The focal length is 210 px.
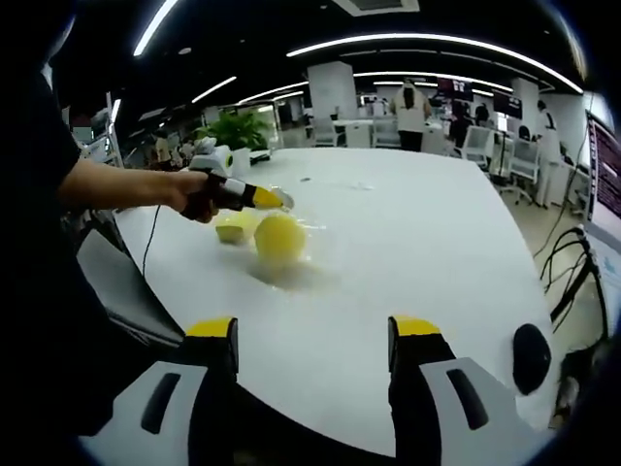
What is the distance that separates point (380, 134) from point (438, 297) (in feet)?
10.312

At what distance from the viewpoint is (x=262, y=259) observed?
0.351 metres

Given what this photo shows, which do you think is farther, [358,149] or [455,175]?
[358,149]

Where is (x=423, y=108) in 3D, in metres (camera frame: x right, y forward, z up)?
(1.435, 2.026, 1.571)

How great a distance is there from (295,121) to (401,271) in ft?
19.681

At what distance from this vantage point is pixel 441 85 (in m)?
2.036

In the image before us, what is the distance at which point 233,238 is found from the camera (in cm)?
43.4

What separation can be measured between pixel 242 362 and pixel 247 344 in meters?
0.028

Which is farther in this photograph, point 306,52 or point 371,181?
point 306,52

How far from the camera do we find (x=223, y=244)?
43.8 centimetres

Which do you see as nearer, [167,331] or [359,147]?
[167,331]

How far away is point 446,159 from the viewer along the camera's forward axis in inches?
32.15

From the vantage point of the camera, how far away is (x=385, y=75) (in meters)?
4.780

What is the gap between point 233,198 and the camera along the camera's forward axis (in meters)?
0.310

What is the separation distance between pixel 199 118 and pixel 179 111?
0.660 metres

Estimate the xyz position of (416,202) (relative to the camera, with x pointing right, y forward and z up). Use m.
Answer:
(0.269, 0.479, 0.071)

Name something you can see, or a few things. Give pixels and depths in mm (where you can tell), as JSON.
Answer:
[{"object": "thin cable", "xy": [148, 245]}, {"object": "round yellow silicone block", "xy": [279, 239], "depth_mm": 316}, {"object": "white table", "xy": [408, 252], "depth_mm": 332}]

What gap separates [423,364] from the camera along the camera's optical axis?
58 millimetres
